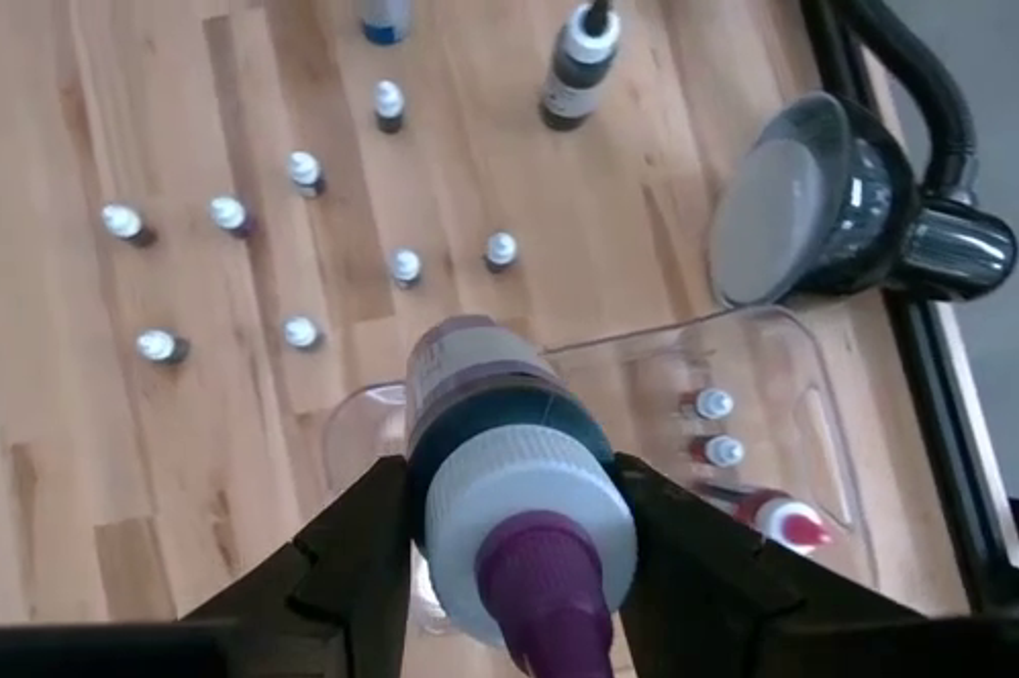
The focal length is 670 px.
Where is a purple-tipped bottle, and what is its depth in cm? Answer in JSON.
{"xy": [536, 560], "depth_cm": 8.0}
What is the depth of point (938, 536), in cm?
43.0
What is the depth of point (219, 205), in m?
0.40
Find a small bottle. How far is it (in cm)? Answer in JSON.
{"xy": [305, 166], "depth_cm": 40.8}
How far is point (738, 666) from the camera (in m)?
0.06
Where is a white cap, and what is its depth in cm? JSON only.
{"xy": [123, 223], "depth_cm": 40.6}
